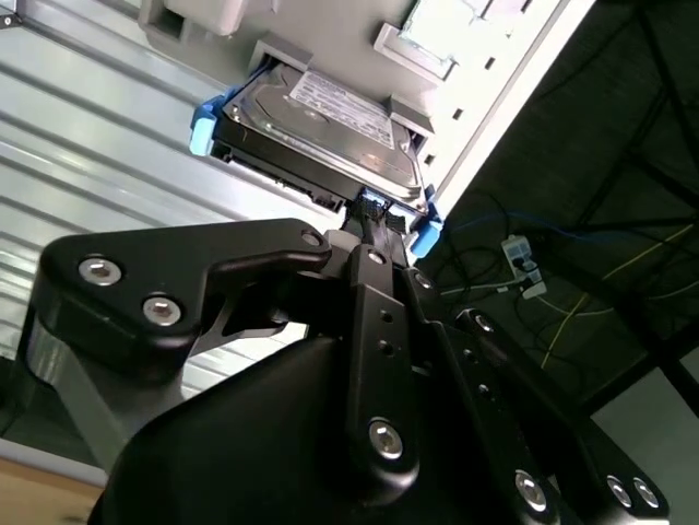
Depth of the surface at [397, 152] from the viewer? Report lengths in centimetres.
22.5 centimetres
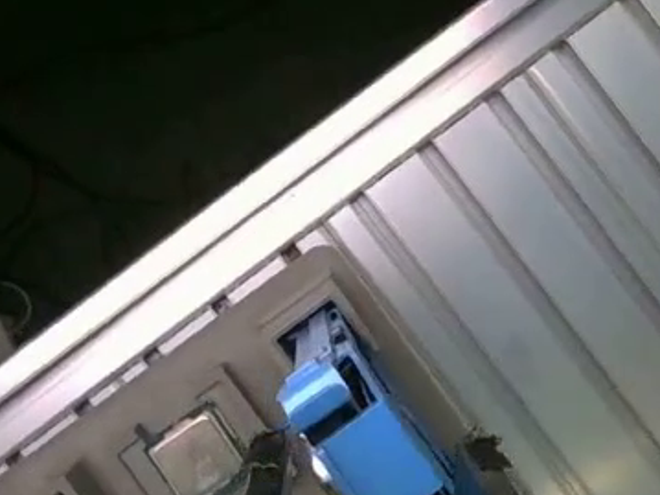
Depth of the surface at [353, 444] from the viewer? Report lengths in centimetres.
18.1 centimetres
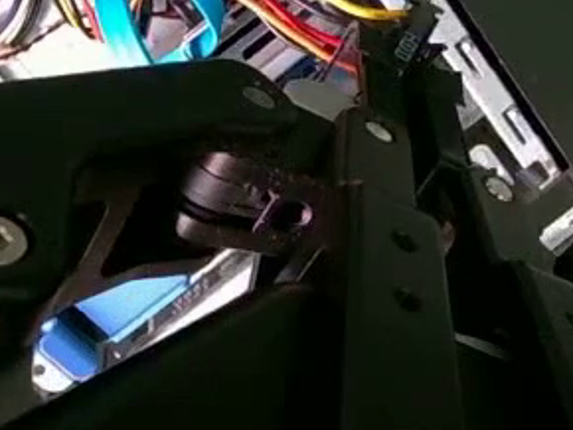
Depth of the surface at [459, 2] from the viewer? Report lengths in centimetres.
17.9 centimetres
